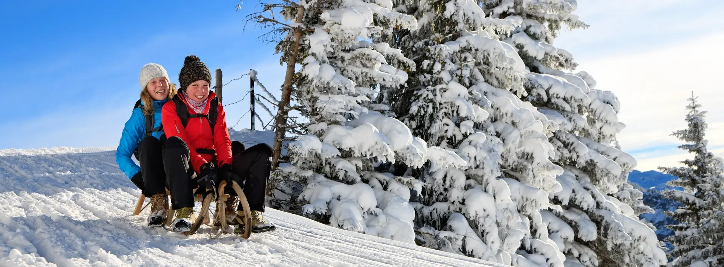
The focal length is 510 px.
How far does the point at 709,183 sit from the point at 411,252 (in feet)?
60.3

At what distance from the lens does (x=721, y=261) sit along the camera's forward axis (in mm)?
16922

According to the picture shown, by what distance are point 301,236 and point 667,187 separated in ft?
68.8

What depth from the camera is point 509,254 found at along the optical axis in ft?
28.9

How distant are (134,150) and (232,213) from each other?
89 centimetres

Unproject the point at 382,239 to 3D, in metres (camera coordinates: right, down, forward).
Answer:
(0.21, 1.07, 5.16)

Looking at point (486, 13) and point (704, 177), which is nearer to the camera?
point (486, 13)

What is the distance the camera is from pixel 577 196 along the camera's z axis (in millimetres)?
11477

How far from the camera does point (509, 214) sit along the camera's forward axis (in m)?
8.78

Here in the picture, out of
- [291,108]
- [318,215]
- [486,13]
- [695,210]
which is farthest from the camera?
[695,210]

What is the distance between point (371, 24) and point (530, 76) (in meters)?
5.50

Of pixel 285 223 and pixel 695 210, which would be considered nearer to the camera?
pixel 285 223

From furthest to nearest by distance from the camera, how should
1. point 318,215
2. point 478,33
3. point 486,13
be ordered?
point 486,13 > point 478,33 > point 318,215

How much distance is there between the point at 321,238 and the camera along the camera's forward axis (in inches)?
166

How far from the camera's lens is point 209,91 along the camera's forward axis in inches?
153

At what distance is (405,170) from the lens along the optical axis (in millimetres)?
10047

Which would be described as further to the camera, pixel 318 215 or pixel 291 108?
pixel 291 108

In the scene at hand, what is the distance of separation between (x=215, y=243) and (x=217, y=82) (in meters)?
11.1

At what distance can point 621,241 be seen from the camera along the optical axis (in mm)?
11312

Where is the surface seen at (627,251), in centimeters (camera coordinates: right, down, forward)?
(609, 271, 1167)

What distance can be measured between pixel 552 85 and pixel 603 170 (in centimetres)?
233

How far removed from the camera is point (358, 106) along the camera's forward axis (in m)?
7.40

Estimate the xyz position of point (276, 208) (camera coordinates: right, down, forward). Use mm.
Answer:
(-1322, 1156, 7844)
